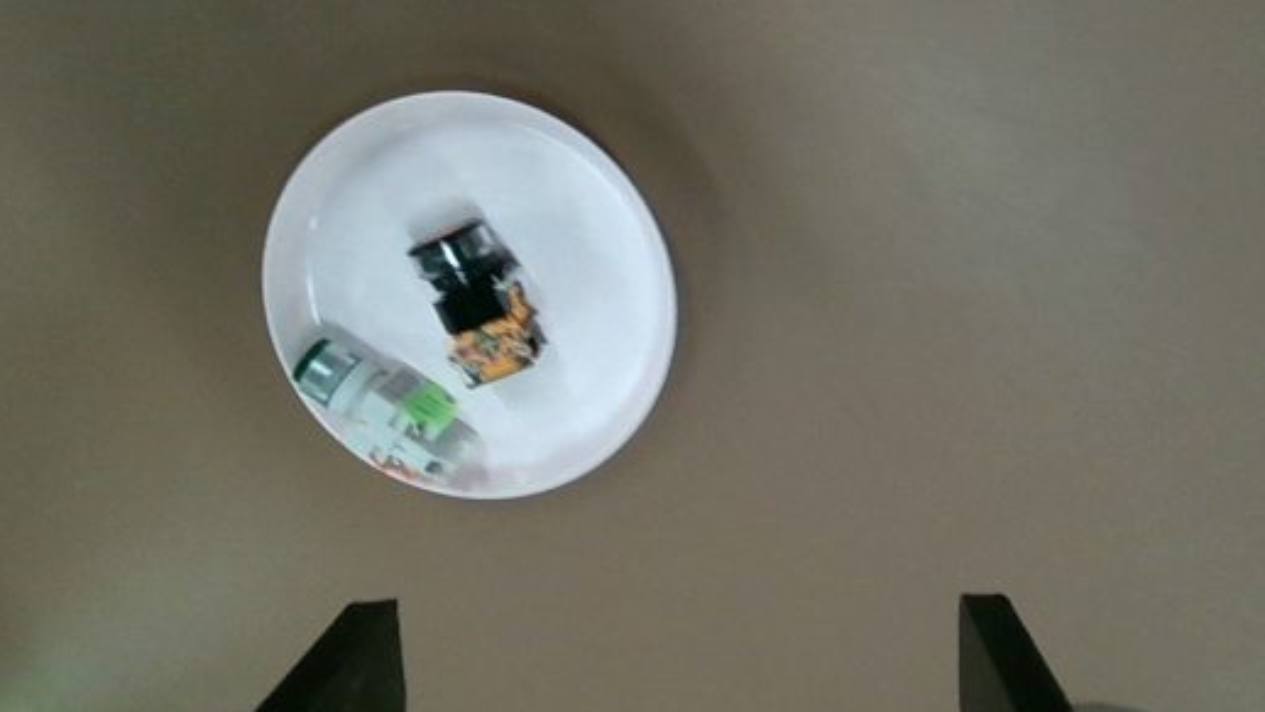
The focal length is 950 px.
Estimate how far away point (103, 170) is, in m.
0.43
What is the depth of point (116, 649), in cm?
48.6
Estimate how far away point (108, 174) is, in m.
0.43
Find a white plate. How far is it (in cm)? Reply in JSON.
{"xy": [424, 160], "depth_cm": 40.9}
